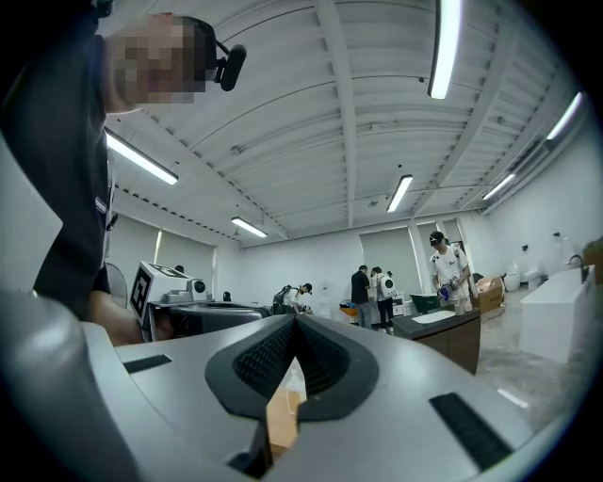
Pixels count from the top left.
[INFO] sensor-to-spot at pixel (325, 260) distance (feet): 13.0
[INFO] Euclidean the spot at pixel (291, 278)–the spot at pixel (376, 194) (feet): 10.1
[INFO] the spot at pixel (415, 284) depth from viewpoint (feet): 10.1
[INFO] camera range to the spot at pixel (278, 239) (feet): 14.5
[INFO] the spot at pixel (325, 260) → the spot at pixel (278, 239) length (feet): 5.2
